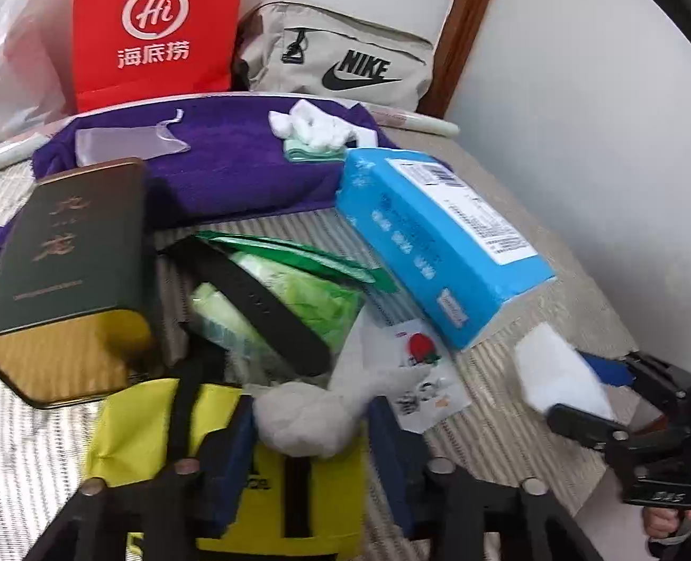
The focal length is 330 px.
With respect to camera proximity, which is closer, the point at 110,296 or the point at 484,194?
the point at 110,296

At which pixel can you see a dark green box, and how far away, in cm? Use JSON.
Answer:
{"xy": [70, 267], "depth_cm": 8.9}

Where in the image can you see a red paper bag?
(154,28)

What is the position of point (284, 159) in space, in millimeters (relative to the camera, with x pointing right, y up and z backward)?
(-57, 121, -301)

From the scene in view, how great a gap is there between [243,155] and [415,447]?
0.294 metres

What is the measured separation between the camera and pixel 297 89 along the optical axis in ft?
1.370

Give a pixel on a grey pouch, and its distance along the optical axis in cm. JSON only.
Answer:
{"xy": [345, 61], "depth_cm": 41.5}

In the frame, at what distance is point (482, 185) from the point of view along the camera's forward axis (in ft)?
1.459

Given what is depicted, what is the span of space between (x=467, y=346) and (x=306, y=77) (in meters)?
0.426

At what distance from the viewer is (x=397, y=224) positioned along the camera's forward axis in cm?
21.3

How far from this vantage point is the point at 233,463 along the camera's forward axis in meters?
0.071

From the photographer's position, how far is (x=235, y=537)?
8.5cm

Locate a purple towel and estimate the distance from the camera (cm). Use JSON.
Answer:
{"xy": [223, 161], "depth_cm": 27.5}

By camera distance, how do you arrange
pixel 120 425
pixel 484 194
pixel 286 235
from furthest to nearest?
1. pixel 484 194
2. pixel 286 235
3. pixel 120 425

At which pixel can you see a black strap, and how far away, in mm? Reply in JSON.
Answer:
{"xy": [264, 309], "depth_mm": 146}

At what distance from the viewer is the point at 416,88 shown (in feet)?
1.642

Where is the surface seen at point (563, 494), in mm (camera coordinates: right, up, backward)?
(154, -135, -147)

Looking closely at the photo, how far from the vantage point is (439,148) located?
50.8 centimetres

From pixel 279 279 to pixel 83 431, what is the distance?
126 mm

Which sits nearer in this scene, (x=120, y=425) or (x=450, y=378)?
(x=120, y=425)

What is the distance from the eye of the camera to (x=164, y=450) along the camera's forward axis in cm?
9.1

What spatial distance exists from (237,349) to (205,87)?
1.367ft

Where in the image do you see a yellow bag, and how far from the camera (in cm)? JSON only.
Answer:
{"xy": [263, 518], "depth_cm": 9.3}
